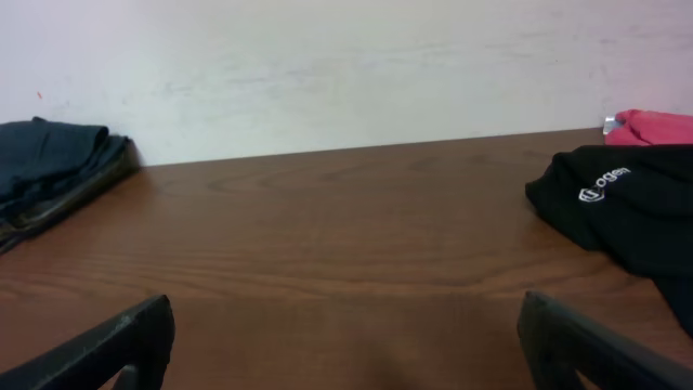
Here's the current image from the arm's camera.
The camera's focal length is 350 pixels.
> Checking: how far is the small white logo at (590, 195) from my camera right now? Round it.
34 cm.
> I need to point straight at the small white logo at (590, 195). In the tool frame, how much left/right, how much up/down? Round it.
Right by 24 cm, then down by 7 cm.
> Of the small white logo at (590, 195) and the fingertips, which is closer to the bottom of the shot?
The fingertips.
